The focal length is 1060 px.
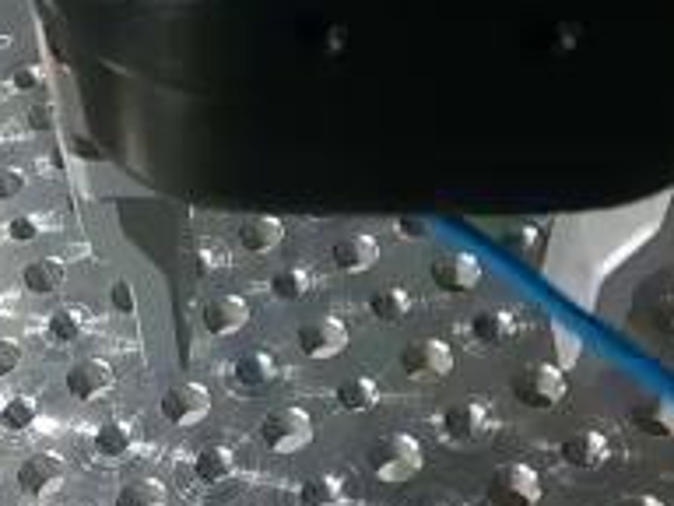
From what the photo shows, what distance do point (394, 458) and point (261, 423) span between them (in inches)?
0.98

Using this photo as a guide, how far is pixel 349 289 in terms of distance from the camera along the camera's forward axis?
0.204m

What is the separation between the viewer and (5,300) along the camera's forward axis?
21.3cm

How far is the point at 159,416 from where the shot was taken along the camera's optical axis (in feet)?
0.632

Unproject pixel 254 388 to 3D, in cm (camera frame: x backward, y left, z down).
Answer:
(-19.4, 1.5, 2.5)

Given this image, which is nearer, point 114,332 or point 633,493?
point 633,493

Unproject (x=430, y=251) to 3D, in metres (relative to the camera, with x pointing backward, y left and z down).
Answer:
(-0.207, -0.018, 0.000)

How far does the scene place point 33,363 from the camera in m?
0.203

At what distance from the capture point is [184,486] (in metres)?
0.184

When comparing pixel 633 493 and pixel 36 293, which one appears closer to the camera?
pixel 633 493

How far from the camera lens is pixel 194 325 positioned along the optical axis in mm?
203

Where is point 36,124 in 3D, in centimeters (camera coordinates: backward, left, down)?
(-24.1, 6.8, -2.9)

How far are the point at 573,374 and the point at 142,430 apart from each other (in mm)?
78

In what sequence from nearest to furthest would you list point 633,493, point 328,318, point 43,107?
point 633,493 < point 328,318 < point 43,107

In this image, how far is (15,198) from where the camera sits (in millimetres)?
228

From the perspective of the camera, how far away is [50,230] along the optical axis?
22.2 cm

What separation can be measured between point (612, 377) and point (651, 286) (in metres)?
0.021

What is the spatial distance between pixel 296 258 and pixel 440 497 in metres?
0.057

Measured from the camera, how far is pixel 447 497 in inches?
6.98

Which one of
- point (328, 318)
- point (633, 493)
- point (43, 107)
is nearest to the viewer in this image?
point (633, 493)

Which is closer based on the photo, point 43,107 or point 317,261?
point 317,261

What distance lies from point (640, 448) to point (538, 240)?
1.80 inches

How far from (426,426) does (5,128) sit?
0.122 metres
